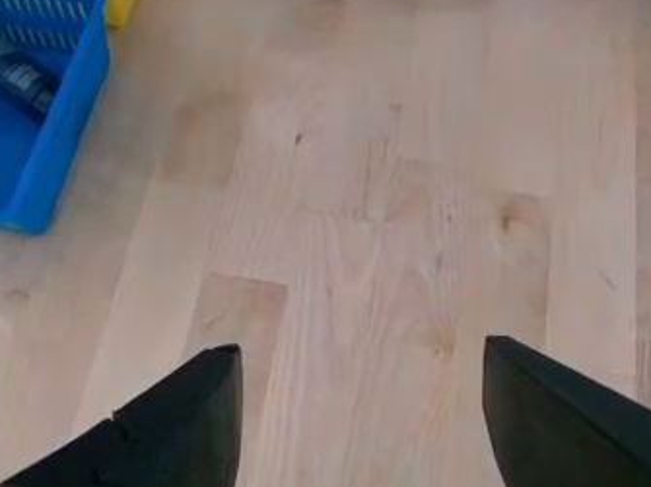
Does point (205,57) appear closer to the camera than point (222,326) in this picture? Answer yes or no.
no
Does point (271,363) appear closer to the camera than point (98,462) in this picture? Answer yes or no.
no
What depth does the camera see point (179,57) at?
15.9 inches
What distance is point (265,220) from the camera at?
14.2 inches
What distance separates point (150,214) from the camera?
14.2 inches
What's the 3D distance point (98,462) to point (179,57)?
14.8 inches
What's the straight distance from point (271,363) over to point (150,214)?
4.4 inches
